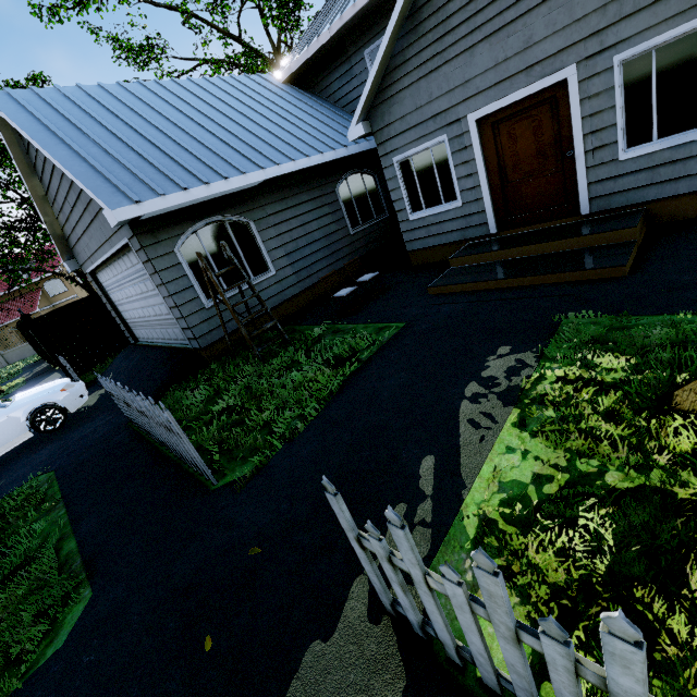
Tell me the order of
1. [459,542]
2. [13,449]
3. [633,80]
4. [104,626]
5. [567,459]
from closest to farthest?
1. [459,542]
2. [567,459]
3. [104,626]
4. [633,80]
5. [13,449]

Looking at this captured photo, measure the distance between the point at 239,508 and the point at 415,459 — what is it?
5.98 feet

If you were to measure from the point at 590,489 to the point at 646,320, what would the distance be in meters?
2.33

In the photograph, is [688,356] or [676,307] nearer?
[688,356]

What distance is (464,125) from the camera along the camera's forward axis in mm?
6605

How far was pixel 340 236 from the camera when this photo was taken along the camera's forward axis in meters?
10.2

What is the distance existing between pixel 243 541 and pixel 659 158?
24.5 ft

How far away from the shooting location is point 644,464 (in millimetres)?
2277

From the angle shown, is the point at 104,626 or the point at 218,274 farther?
the point at 218,274

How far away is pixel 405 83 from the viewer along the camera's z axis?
689cm

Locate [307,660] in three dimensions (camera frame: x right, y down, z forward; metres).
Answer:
(-0.24, 1.85, 2.07)

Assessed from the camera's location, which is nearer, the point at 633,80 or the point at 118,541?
the point at 118,541

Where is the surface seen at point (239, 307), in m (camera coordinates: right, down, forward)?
(-2.53, -0.94, 8.05)

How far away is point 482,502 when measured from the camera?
2520mm

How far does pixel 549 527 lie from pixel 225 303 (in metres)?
5.70

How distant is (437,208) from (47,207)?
10214 millimetres

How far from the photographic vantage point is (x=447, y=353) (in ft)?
14.7

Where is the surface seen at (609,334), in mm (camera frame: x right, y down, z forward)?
(2698, -141, 3605)

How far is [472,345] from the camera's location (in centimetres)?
440

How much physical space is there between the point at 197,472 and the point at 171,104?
30.0ft

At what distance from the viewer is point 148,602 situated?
2844 mm

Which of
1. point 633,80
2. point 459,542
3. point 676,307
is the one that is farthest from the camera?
point 633,80

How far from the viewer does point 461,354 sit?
14.2 feet
